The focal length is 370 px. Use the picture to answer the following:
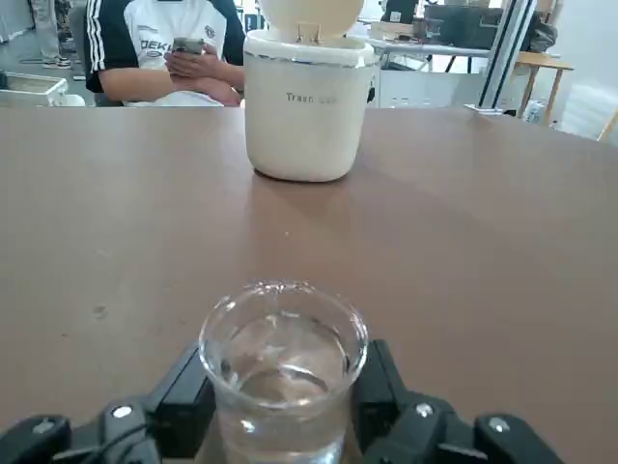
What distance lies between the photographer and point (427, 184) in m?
0.436

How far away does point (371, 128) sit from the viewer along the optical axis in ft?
2.020

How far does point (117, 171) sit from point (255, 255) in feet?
0.692

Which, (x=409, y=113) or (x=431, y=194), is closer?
(x=431, y=194)

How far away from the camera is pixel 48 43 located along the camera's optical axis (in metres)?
3.764

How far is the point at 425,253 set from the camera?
1.022 ft

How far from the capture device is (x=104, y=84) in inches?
40.63

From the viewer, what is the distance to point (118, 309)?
0.229m

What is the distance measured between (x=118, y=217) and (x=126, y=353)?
15.6cm

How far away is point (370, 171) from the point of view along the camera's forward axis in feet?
1.489

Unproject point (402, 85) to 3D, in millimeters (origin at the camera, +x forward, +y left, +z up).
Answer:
(2476, -600, 1002)

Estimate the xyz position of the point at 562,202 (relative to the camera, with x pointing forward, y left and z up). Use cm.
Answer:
(42.6, -28.8, 3.9)

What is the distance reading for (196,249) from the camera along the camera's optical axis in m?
0.288

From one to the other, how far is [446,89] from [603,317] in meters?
2.598

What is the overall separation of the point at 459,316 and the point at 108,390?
211mm

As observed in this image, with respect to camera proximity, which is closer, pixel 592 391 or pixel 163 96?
pixel 592 391

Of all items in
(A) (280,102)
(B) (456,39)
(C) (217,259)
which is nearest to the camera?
(C) (217,259)
